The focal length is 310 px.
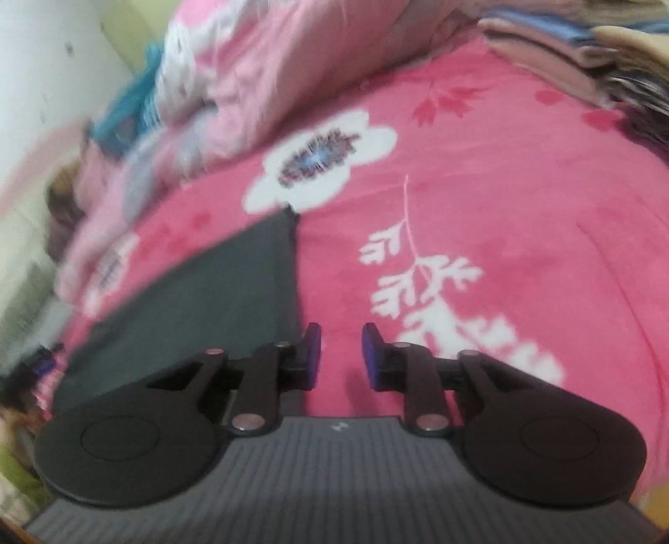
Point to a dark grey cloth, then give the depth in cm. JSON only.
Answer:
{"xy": [209, 301], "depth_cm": 30.7}

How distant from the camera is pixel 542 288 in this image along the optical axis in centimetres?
16.2

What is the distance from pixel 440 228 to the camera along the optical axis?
0.235m

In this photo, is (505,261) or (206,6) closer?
(505,261)

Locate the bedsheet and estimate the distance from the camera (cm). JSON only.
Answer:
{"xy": [523, 201], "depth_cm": 21.2}

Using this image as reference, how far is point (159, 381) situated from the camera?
66mm

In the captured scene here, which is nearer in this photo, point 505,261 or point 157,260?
point 505,261

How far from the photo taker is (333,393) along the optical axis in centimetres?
18.7

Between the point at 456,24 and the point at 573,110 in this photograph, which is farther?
the point at 456,24

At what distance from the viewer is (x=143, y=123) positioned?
2.480ft

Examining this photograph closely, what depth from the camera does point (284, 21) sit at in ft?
1.558

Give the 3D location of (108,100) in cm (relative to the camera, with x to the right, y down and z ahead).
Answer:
(-154.8, -105.1, 146.7)

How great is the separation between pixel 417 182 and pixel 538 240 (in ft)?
0.451

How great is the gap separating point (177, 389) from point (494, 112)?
1.304ft

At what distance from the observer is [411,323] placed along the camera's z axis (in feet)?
0.635

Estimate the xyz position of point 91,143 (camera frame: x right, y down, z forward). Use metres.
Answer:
(-0.887, -0.408, 0.798)

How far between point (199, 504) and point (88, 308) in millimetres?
782

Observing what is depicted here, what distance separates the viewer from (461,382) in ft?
0.271

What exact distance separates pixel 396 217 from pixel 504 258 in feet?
0.345
